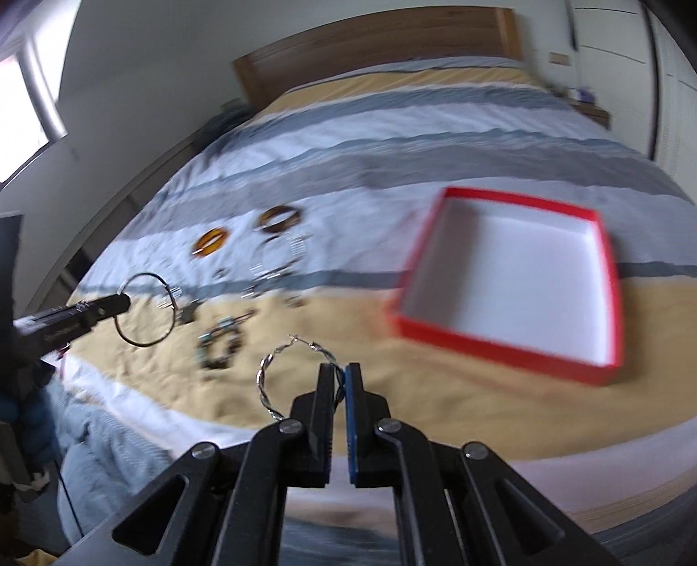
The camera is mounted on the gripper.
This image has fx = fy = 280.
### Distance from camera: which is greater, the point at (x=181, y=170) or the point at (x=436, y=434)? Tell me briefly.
It's the point at (x=181, y=170).

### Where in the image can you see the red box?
(x=504, y=346)

